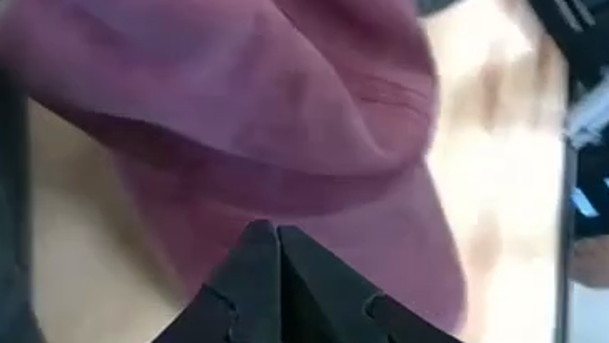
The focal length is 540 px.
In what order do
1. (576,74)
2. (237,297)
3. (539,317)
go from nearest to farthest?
(237,297) → (539,317) → (576,74)

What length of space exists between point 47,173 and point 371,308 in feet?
0.417

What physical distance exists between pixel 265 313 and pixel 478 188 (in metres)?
0.323

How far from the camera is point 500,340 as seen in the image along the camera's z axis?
1.107 feet

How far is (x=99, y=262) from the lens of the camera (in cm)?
16.6

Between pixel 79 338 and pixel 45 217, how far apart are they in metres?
0.038

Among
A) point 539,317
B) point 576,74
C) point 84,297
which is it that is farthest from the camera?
point 576,74

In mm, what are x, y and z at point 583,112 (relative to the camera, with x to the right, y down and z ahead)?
(247, -54, 517)

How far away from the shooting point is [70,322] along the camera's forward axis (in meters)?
0.155

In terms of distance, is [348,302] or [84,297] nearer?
[348,302]

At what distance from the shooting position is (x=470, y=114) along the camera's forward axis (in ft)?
1.292

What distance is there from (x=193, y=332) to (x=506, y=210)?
0.362 meters

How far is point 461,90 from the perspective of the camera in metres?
0.393

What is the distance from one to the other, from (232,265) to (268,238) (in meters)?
0.014

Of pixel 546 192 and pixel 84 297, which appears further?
pixel 546 192

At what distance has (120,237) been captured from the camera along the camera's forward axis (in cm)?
17.4

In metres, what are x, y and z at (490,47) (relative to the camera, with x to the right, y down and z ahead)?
(0.148, -0.100, 0.453)

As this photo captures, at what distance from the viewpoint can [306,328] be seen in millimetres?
81

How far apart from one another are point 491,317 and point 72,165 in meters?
0.266

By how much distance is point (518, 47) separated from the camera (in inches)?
19.64

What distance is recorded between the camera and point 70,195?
6.49 inches

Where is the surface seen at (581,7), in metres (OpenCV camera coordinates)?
(0.272, -0.163, 0.566)
